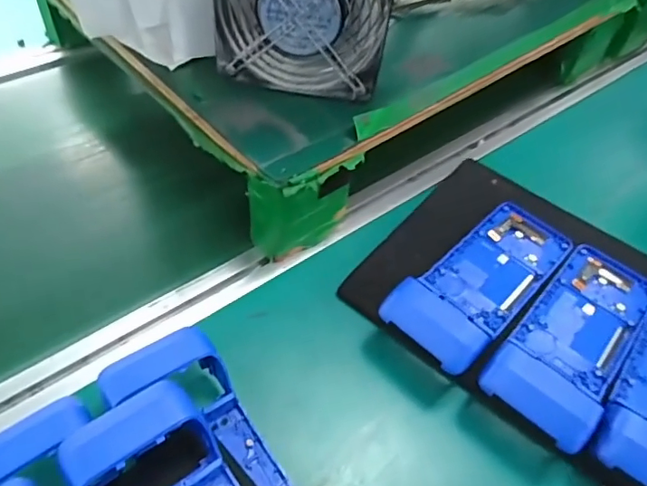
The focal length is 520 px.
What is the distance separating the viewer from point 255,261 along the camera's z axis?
1.650 feet

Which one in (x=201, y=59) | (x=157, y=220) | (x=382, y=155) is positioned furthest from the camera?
(x=157, y=220)

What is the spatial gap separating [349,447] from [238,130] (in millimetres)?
280

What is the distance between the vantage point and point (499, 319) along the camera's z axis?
18.09 inches

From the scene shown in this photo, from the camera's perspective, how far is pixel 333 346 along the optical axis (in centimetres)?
46.1

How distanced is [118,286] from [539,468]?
52.5cm

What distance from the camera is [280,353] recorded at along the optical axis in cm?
44.9

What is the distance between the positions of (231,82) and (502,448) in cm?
40.3

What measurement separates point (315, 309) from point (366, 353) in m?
0.063

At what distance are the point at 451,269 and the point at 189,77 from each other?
0.311 meters

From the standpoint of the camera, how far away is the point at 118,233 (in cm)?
70.1

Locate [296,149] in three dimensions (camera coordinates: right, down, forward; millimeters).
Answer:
(-24, -79, 448)

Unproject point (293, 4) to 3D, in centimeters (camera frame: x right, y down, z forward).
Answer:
(-2.5, -19.7, 43.6)

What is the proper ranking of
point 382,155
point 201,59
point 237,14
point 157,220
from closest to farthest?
point 237,14 < point 201,59 < point 382,155 < point 157,220

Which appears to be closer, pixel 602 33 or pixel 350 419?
pixel 350 419

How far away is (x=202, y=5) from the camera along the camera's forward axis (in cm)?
48.5

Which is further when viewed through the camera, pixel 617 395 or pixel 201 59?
pixel 201 59

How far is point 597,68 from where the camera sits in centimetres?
78.0

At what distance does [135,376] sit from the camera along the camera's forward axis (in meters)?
0.362

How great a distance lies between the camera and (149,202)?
2.323 feet

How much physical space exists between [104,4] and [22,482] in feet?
1.309

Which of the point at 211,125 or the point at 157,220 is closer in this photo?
the point at 211,125

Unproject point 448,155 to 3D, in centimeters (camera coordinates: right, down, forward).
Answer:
(15.4, -10.8, 65.5)
